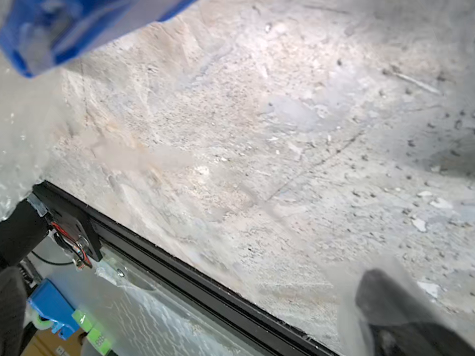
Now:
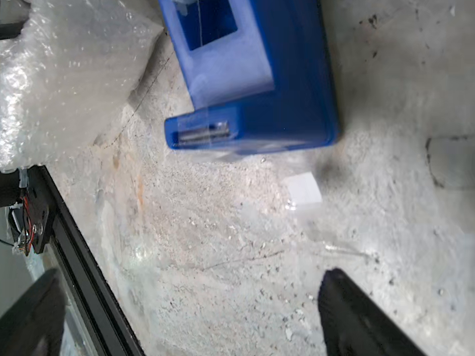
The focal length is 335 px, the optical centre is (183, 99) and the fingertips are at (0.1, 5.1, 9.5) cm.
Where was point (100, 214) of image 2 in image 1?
[125, 199]
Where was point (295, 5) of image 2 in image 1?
out of view
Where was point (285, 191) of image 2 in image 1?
[325, 49]
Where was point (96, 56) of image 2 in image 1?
out of view
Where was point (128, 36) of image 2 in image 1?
out of view
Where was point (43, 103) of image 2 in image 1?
out of view
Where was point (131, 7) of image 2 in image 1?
out of view
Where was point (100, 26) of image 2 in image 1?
out of view
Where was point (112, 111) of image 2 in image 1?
[54, 93]
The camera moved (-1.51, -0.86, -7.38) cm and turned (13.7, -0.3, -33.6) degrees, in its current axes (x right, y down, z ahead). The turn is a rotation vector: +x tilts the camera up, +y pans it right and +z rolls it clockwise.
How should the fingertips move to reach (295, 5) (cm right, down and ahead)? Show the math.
Match in image 1: out of view, so can't triangulate
Depth ≈ 14.8 cm
Right of the camera ≈ 4.9 cm
Down from the camera ≈ -3.9 cm
From the fingertips = (right, down, depth) − fingertips = (4.9, -3.9, 14.8) − (0.1, 5.1, 9.5) = (4.8, -9.0, 5.3) cm
Is that point where the fingertips would close? no
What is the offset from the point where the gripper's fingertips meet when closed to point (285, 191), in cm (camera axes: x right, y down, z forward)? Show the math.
Match in image 1: (325, 49)
Lens distortion: small
Corrected for the turn = (325, 49) rotated by (-13.7, 0.3, 33.6) degrees = (311, 215)
Shift in x = 311 − 285 = 26 px
Pixels from centre = 311 − 183 = 128 px
Depth = (focal length × move right − pixels from centre × move ahead) ÷ shift = (335 × (-1.51) − 128 × (-7.38)) ÷ 26 = (-505.85 − (-944.64)) ÷ 26 = 438.79 ÷ 26 = 16.9 cm
Right of the camera ≈ 5.1 cm
Down from the camera ≈ 4.3 cm
From the fingertips = (right, down, depth) − fingertips = (5.1, 4.3, 16.9) − (0.1, 5.1, 9.5) = (5.0, -0.8, 7.4) cm
Is that point where the fingertips would close? no
